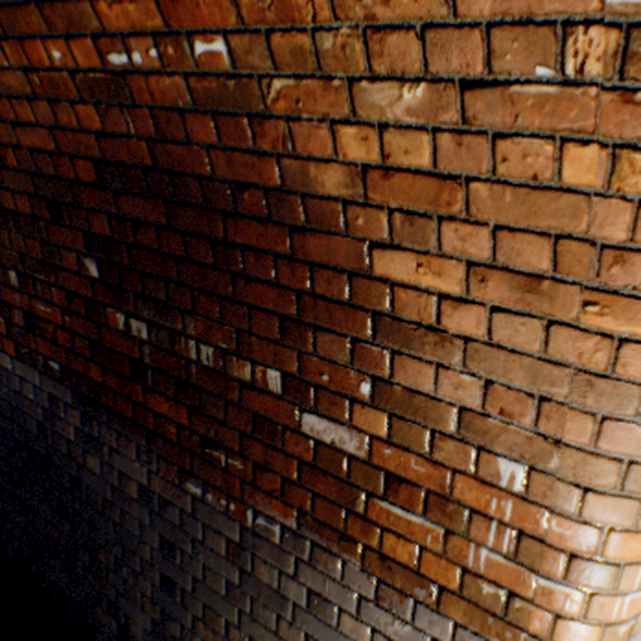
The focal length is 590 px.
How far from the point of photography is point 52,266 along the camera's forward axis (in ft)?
8.76

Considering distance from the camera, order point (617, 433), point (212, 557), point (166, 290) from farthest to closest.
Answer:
point (212, 557) → point (166, 290) → point (617, 433)

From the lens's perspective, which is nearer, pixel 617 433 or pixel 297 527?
pixel 617 433

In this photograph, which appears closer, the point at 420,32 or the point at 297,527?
the point at 420,32

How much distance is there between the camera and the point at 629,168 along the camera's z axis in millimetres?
957

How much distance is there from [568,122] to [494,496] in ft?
2.92

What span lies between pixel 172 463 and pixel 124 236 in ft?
2.86

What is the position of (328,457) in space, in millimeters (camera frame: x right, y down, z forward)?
(35, 417, 1788)

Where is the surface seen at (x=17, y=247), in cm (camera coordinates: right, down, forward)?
(-129, -31, 284)

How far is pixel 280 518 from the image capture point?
2008mm

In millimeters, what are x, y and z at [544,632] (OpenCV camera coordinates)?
(566, 788, 1386)

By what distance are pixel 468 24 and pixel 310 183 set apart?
1.91ft

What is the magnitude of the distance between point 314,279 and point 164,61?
0.67m

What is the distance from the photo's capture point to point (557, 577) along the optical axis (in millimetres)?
1332

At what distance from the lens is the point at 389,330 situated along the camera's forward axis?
1507mm

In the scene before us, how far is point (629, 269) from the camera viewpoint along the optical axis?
3.40 ft

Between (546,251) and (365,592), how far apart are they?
48.2 inches

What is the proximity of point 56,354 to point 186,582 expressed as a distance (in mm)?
1170

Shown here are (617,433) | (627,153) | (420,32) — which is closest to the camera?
(627,153)

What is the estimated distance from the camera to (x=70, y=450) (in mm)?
2952

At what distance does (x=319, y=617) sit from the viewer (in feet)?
6.44

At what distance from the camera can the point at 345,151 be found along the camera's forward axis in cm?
138

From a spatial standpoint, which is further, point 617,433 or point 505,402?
point 505,402
